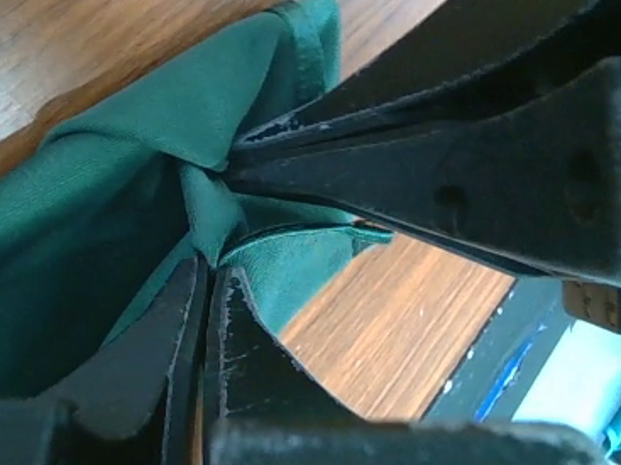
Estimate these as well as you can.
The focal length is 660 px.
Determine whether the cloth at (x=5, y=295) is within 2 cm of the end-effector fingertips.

no

